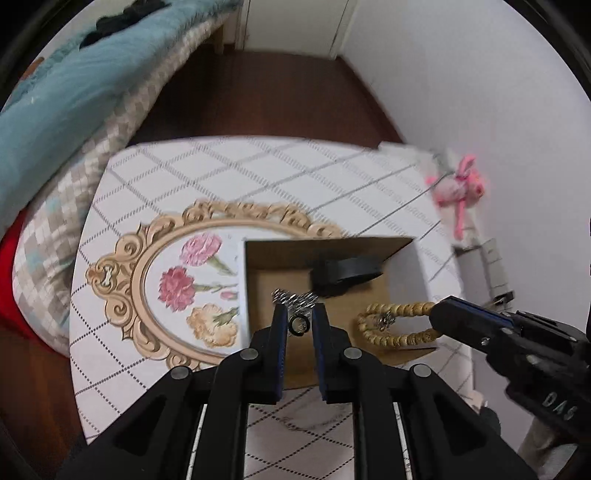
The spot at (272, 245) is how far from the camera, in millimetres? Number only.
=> 193
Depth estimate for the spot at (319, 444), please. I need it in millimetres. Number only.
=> 180
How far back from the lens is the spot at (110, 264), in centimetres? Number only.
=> 20.5
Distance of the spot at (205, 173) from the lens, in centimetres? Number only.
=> 27.7
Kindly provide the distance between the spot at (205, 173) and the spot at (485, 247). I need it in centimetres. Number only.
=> 89.1
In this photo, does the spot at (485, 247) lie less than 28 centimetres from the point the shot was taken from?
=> No
